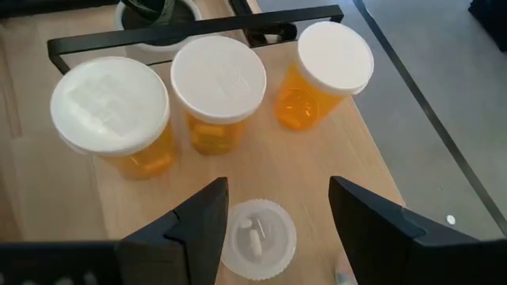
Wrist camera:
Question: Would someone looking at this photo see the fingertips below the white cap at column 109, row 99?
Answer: Yes.

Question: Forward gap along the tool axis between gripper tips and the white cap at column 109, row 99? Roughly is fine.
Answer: 1 cm or so.

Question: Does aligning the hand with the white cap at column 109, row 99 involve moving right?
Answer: No.

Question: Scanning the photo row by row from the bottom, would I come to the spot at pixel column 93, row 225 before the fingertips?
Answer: Yes.

